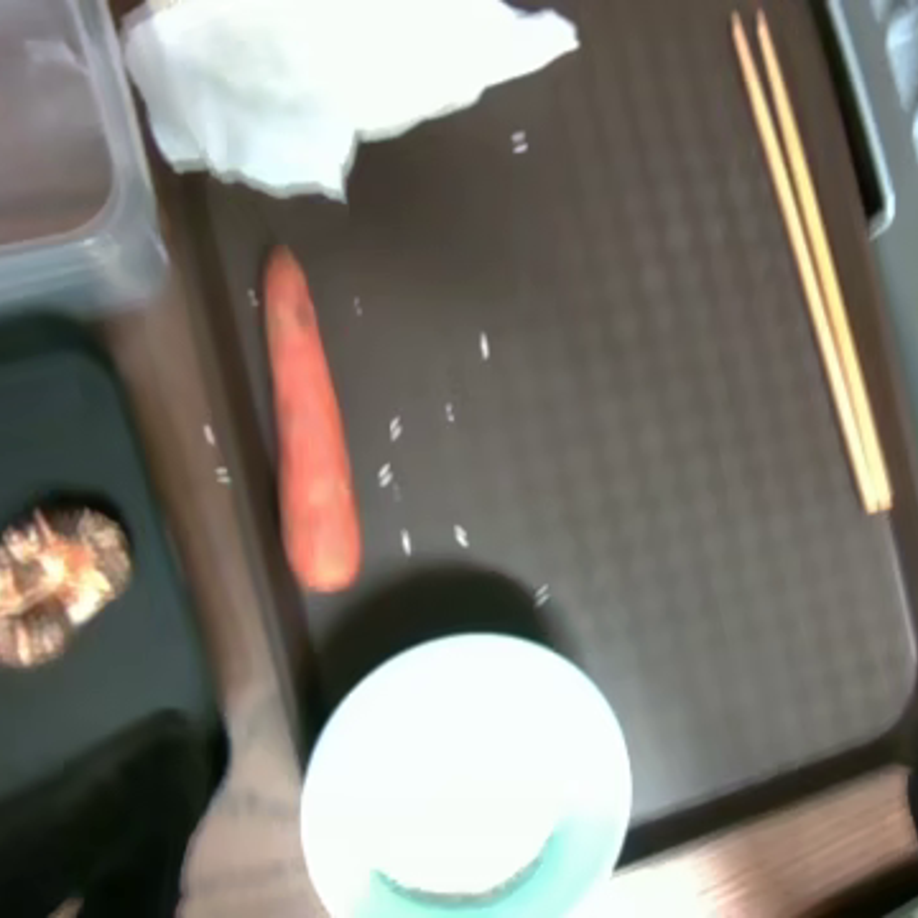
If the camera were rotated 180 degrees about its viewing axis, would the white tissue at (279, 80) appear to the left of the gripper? no
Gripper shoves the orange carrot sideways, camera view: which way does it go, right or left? left
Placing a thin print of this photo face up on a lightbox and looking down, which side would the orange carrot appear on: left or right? left
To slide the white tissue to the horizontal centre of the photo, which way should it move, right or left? right
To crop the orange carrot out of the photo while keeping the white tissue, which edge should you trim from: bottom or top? bottom
